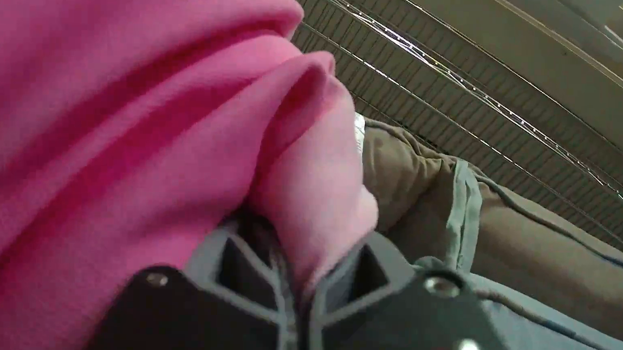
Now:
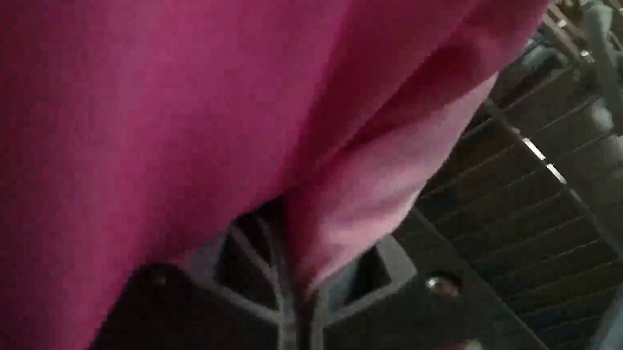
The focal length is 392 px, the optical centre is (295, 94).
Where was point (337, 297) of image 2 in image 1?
on the gripper
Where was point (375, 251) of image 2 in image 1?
on the gripper
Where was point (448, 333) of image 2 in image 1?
on the gripper
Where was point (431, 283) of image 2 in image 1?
on the gripper
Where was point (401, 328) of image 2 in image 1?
on the gripper
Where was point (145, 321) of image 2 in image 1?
on the gripper
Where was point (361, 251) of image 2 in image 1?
on the gripper
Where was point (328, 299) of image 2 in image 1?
on the gripper
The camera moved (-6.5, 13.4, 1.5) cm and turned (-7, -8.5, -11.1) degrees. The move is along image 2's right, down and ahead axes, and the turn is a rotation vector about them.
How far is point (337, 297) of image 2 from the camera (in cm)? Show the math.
In image 1: it moves with the camera, so can't triangulate
Depth by eye ≈ 7.8 cm
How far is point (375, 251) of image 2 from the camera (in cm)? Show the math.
In image 1: it moves with the camera, so can't triangulate
Depth by eye ≈ 8.7 cm
